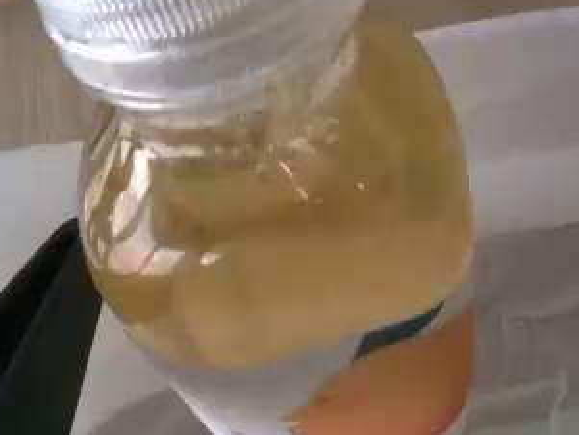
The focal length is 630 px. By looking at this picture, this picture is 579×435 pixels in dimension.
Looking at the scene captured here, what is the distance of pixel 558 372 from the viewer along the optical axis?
0.176 m

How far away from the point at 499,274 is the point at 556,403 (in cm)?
4.5

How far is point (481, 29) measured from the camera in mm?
210

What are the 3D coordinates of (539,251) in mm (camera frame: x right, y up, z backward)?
(80, -11, -199)

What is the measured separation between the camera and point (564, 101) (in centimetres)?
20.7

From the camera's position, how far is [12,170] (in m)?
0.190

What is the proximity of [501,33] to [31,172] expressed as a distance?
0.507 feet

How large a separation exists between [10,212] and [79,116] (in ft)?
0.455

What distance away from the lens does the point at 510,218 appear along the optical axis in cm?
20.4

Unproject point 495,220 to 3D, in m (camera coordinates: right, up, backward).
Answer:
(0.067, -0.001, -0.205)

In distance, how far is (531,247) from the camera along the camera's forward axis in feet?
0.657

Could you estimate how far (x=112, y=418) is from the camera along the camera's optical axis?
0.194 m

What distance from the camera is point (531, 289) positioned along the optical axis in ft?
0.634

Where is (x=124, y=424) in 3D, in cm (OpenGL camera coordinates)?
(-5.1, -6.4, -19.3)

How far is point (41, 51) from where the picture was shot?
363mm
